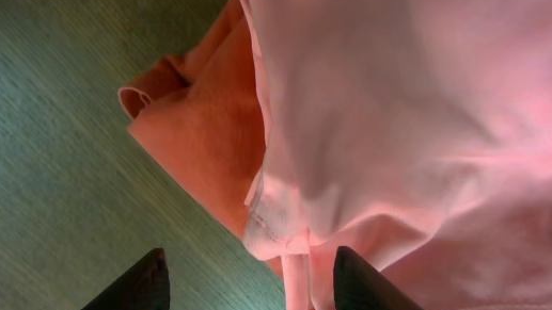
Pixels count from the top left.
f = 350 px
<question>Of the spot at (243, 115) and the spot at (95, 181), which is a longer way from the camera?</question>
<answer>The spot at (95, 181)</answer>
<question>Judging from the image, how far is the spot at (243, 115) from the spot at (162, 211), in centimeters? No need to be exact.</question>
<answer>Roughly 8 centimeters</answer>
<question>What is the Euclidean distance between the spot at (88, 242) and the spot at (95, 181), in centimeters? No need to be exact.</question>
<answer>Roughly 3 centimeters</answer>
